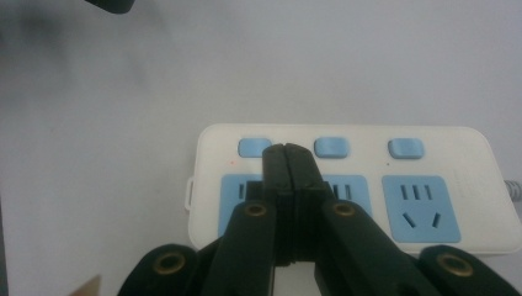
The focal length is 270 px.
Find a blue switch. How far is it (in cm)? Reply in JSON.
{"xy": [405, 147], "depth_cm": 14.7}
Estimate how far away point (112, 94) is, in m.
0.194
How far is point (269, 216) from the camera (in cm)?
7.1
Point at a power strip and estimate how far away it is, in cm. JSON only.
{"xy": [417, 173], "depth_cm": 14.3}
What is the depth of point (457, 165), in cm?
14.5
